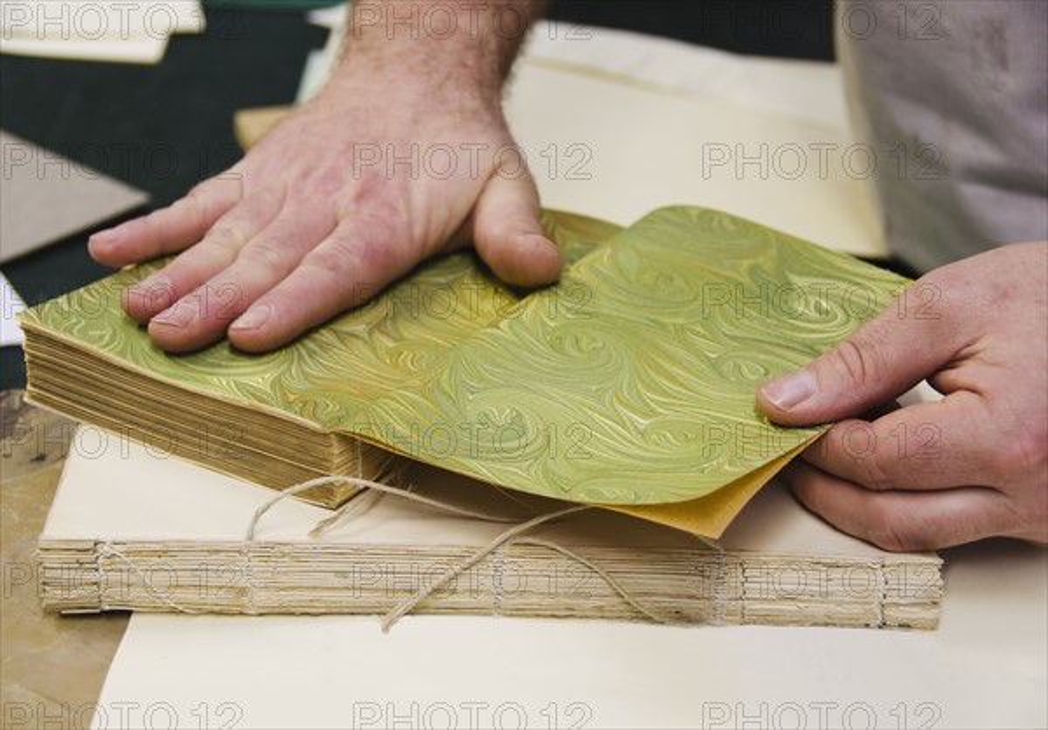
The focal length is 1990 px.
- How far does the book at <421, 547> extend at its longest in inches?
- 11.2 in
